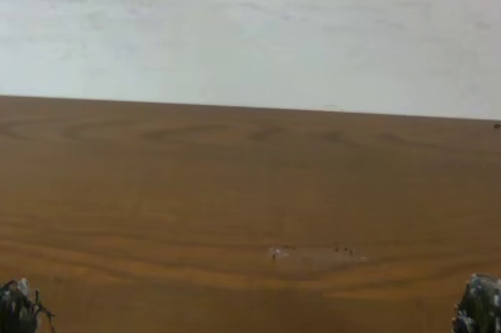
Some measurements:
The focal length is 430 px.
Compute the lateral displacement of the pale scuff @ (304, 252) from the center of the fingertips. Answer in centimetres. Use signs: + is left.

-5.7

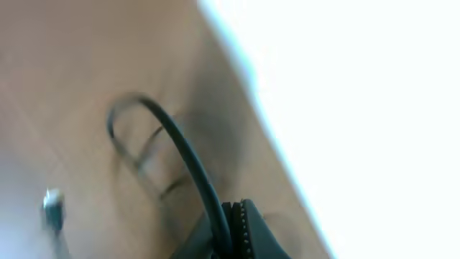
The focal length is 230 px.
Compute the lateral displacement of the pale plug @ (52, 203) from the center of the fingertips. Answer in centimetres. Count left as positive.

20.9

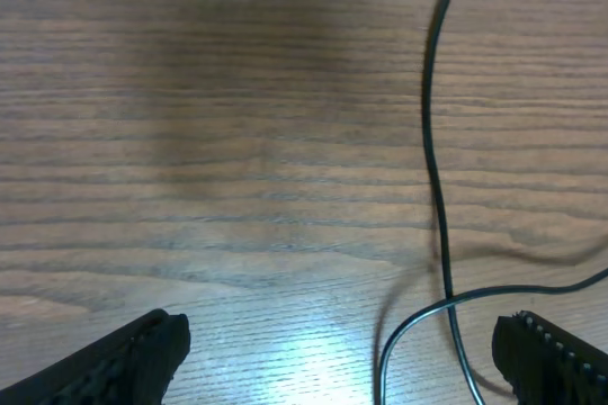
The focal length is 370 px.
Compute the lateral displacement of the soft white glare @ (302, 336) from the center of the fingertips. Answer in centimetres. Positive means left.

2.3

